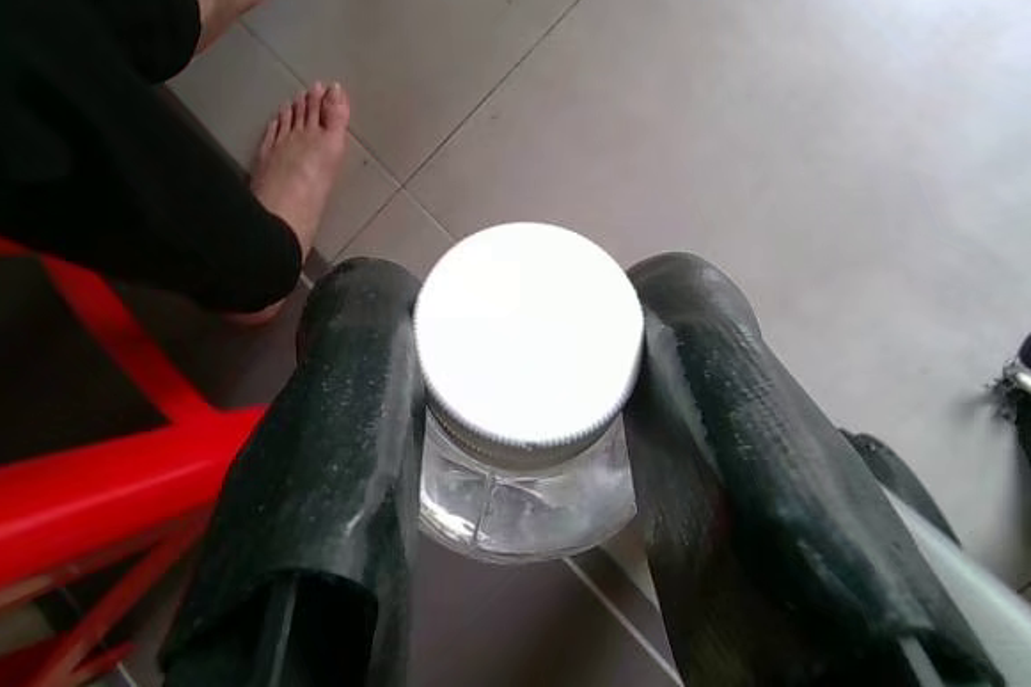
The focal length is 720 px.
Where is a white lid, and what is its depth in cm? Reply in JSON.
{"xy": [527, 315], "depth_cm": 8.3}
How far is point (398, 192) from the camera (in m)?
0.682
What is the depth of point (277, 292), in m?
0.597
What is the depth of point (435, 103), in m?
0.678
